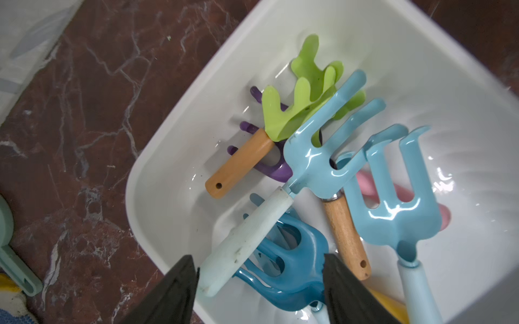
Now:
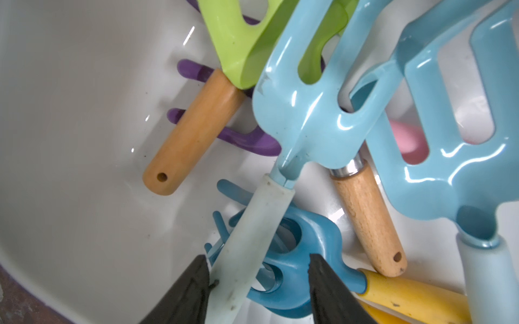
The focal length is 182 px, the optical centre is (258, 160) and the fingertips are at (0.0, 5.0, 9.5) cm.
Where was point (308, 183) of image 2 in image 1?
[306, 205]
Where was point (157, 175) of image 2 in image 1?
[216, 184]
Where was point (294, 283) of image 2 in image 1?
[292, 272]
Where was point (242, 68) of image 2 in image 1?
[281, 129]
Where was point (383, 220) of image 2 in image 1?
[352, 233]
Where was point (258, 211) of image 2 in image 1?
[270, 203]
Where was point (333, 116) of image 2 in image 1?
[326, 168]
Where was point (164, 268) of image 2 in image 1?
[202, 250]
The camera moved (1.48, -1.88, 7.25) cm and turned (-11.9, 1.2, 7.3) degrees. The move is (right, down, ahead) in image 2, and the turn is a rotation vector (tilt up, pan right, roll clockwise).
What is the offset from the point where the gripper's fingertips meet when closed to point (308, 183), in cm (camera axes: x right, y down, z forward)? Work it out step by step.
Same point in image 1: (306, 205)
Lens distortion: small, but non-square pixels can throw off triangulation
Depth: about 13.4 cm
Right of the camera: about 3.7 cm
Down from the camera: about 1.5 cm
From the fingertips = (right, down, depth) - fingertips = (3.7, 1.5, 13.4) - (0.0, 5.0, 9.5) = (3.7, -3.5, 3.9) cm
Between the fingers? no
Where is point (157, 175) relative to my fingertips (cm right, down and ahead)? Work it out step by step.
Same point in image 1: (216, 184)
Lens distortion: small
Corrected for the turn = (216, 184) rotated by (11.9, -1.2, -7.3) degrees = (213, 152)
Disparity in x = 213 - 157 = 56 px
Pixels from centre = 213 - 258 = -45 px
Depth = (focal length * move right - pixels from centre * move ahead) / disparity = (182 * 1.48 - (-45) * 7.25) / 56 = (269.36 - (-326.25)) / 56 = 595.61 / 56 = 10.6 cm
Right of the camera = (x - centre x) * depth / focal length = (157 - 258) * 10.6 / 182 = -5.9 cm
Down from the camera = (y - centre y) * depth / focal length = (175 - 160) * 10.6 / 182 = 0.9 cm
From the fingertips = (right, down, depth) - fingertips = (-5.9, 0.9, 10.6) - (0.0, 5.0, 9.5) = (-5.9, -4.1, 1.1) cm
Between the fingers? no
